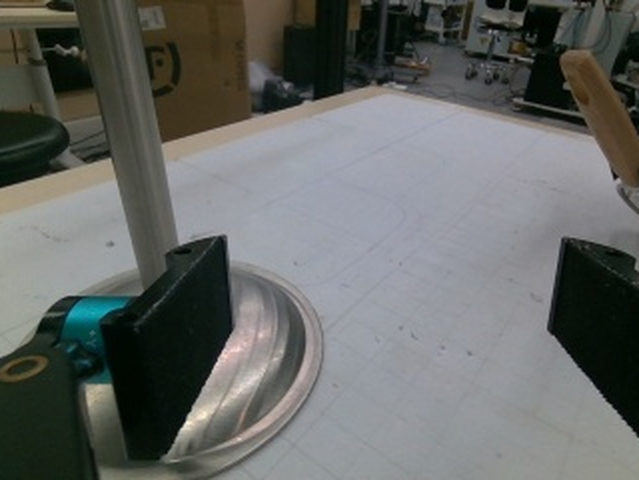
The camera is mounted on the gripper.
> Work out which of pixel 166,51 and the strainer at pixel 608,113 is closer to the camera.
The strainer at pixel 608,113
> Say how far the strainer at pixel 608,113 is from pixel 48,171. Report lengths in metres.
1.299 m
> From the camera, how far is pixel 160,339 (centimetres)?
7.2 cm
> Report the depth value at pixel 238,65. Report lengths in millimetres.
1893 mm
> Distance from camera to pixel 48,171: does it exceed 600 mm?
Yep
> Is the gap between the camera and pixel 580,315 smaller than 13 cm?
Yep
